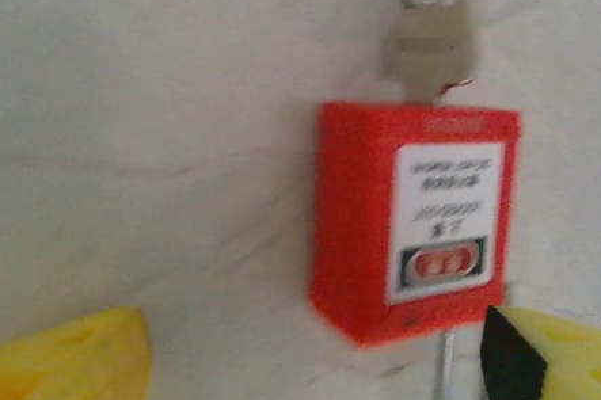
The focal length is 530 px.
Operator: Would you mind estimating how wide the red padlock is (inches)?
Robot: 1.6 in
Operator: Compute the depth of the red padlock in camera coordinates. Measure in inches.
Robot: 3.9 in
